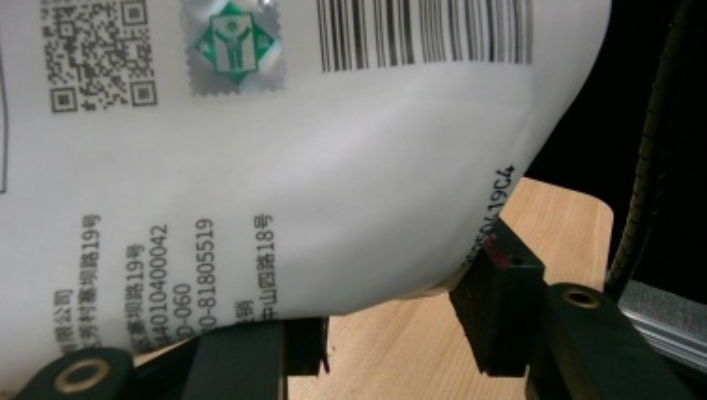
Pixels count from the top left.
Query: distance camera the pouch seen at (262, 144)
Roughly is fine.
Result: 3in
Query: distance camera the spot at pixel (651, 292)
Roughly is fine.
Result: 43in
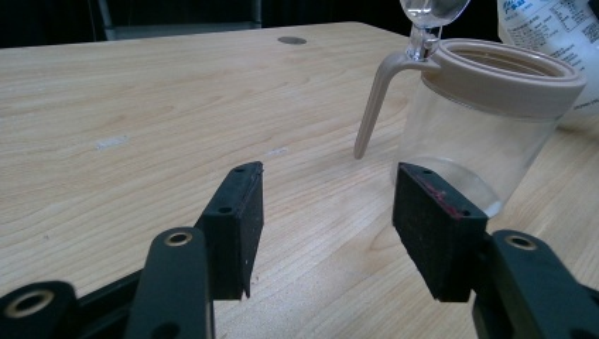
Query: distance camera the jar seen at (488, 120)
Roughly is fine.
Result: 6in
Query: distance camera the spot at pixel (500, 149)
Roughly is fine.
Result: 7in
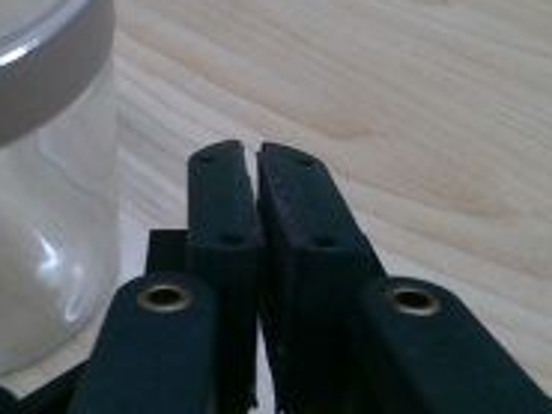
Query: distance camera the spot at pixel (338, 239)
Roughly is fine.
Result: 3in
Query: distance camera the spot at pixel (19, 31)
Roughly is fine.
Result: 4in
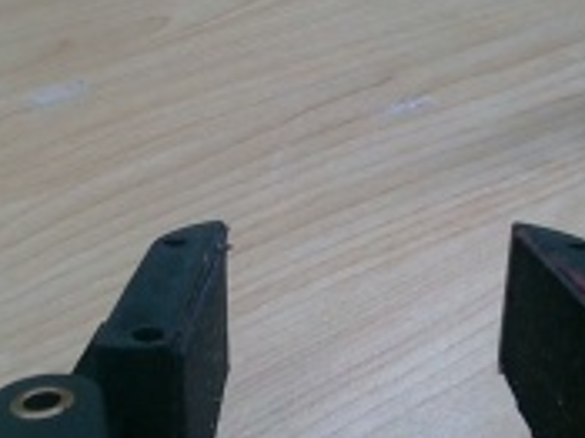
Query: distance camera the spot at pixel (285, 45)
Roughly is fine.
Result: 12in
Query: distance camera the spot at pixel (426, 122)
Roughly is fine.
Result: 10in
